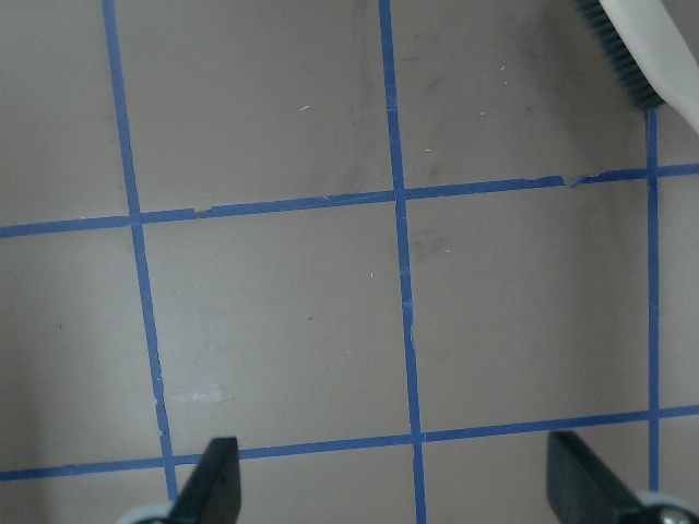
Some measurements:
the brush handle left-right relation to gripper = right
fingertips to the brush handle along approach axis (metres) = 0.271
